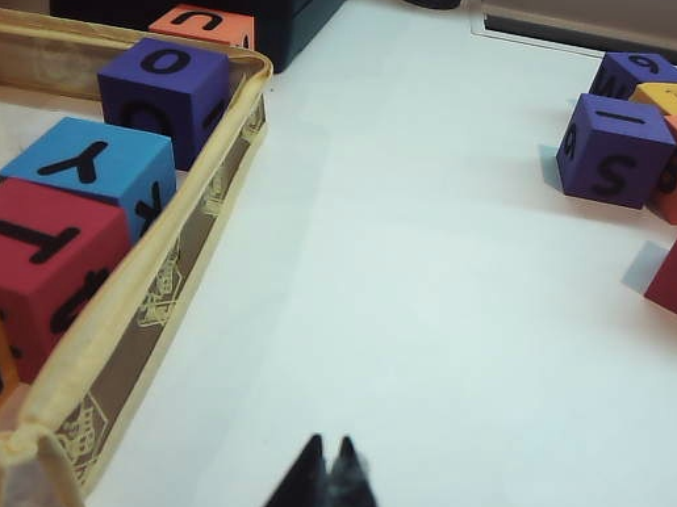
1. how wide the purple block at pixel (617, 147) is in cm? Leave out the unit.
6.5
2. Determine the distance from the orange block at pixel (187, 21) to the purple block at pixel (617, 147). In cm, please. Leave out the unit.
27.7
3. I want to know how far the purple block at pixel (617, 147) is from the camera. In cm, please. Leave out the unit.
36.3
